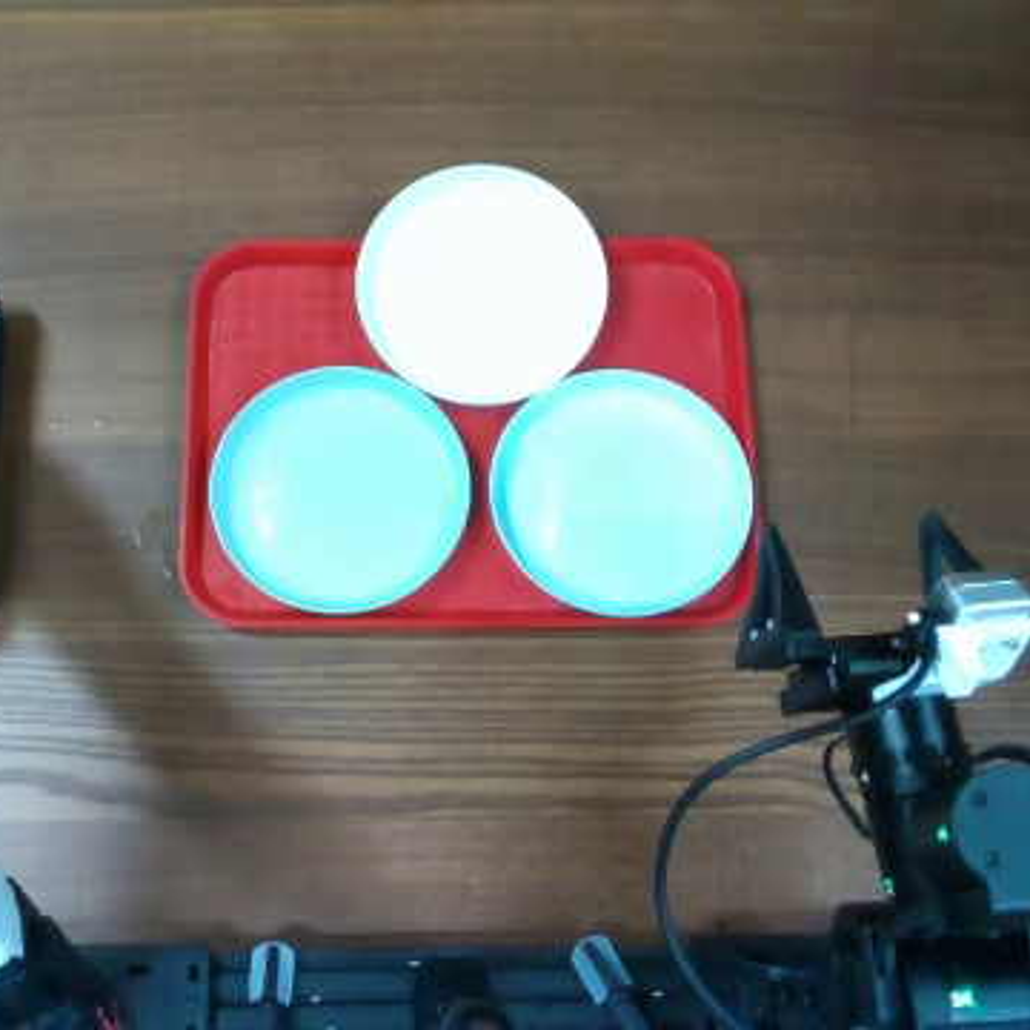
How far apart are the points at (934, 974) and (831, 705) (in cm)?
14.8
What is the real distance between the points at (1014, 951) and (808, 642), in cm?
17.7
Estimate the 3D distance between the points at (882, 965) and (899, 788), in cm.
8.8
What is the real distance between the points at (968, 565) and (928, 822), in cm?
16.8
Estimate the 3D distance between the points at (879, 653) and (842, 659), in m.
0.021
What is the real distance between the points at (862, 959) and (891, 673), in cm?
14.5
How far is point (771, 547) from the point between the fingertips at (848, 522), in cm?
5.5
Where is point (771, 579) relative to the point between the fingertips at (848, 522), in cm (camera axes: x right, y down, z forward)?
-4.7, 3.2, -1.1
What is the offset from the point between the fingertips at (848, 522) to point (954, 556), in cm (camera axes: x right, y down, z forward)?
5.4, 1.9, -1.5
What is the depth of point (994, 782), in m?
0.593
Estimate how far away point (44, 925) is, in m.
0.709
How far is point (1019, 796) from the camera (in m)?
0.590
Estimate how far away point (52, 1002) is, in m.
0.692
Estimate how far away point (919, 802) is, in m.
0.634
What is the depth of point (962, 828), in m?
0.586
